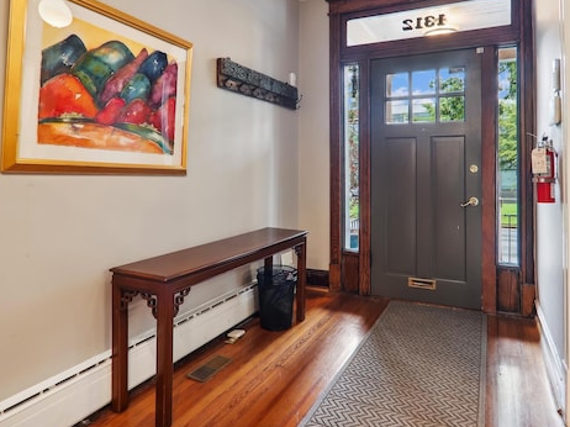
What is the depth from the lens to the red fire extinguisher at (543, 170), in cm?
208.4
